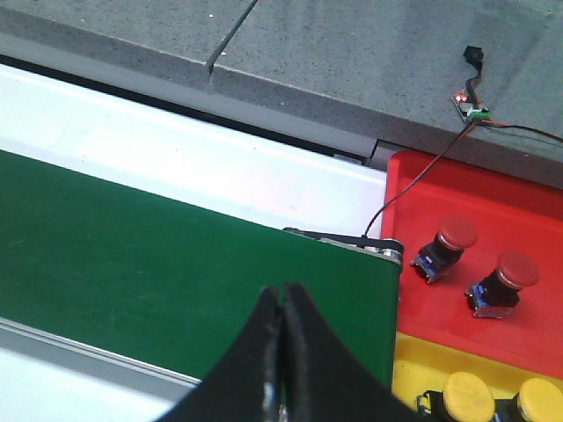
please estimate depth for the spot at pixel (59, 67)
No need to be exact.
0.59m.

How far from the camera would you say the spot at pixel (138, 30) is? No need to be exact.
0.54m.

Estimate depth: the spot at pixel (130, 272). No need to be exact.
0.35m.

